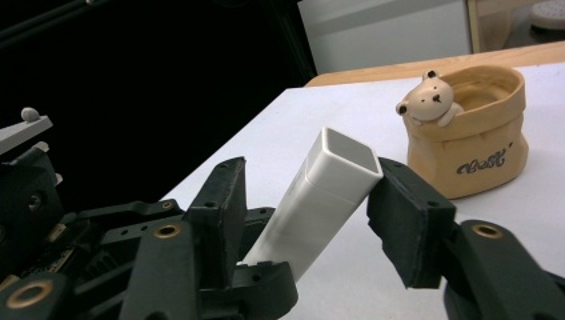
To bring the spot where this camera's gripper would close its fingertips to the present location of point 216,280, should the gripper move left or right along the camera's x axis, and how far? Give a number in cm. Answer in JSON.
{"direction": "left", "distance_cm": 2.5}

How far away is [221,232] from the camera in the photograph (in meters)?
0.067

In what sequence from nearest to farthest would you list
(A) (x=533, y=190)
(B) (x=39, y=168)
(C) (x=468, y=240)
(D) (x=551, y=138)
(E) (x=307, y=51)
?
(C) (x=468, y=240) → (B) (x=39, y=168) → (A) (x=533, y=190) → (D) (x=551, y=138) → (E) (x=307, y=51)

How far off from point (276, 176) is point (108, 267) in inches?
9.85

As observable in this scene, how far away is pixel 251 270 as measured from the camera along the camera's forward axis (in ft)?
0.335

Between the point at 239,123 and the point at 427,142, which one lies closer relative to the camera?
the point at 427,142

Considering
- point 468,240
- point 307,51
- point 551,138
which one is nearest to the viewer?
point 468,240

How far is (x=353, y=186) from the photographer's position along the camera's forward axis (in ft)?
0.268

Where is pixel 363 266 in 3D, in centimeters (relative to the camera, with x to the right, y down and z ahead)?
(6.2, 8.1, 22.1)

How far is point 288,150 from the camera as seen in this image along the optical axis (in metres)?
0.413

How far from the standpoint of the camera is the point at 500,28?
1.414 metres

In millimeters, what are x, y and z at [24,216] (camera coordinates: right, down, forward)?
(-108, 24, 121)

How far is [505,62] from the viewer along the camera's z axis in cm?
37.9

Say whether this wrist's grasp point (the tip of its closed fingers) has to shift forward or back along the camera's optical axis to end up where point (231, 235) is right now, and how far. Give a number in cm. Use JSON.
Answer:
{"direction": "back", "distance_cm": 4.0}

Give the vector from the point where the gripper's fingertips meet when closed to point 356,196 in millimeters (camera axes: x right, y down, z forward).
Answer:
(13, 4, -29)

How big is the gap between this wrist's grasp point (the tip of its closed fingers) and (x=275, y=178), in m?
0.259

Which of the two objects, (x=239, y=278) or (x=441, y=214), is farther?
(x=239, y=278)

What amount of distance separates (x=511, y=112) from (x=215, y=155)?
0.422 metres

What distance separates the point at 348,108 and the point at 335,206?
36.4cm

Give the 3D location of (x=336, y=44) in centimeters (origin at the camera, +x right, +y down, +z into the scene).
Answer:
(30.7, -64.8, 162.8)

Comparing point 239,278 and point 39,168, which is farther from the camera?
point 39,168

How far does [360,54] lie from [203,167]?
4.436 feet

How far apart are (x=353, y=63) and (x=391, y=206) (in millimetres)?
1697

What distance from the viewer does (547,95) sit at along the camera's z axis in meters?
0.273

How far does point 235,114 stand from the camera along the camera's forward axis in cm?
140.7

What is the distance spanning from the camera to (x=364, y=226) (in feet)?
0.820

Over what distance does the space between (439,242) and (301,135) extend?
1.196 ft
